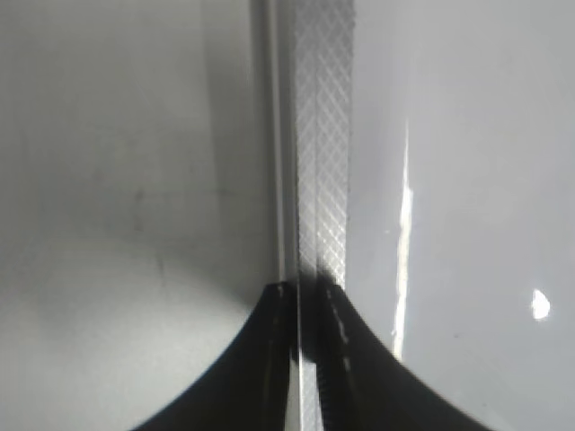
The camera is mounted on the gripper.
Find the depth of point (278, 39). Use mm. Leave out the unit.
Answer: 99
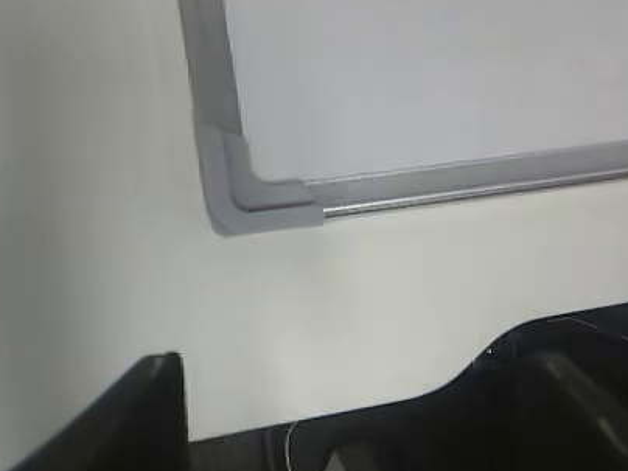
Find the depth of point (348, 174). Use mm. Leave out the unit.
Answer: 331
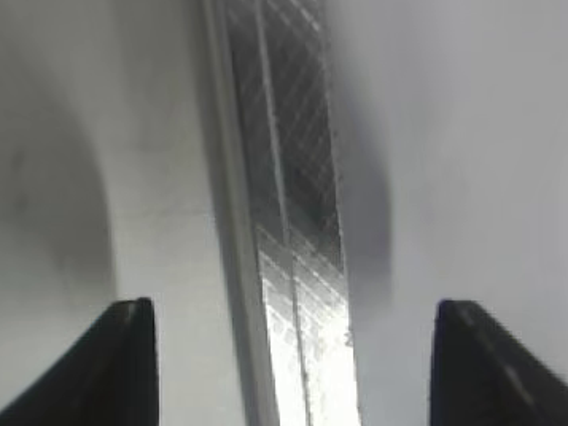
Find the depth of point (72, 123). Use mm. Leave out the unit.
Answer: 123
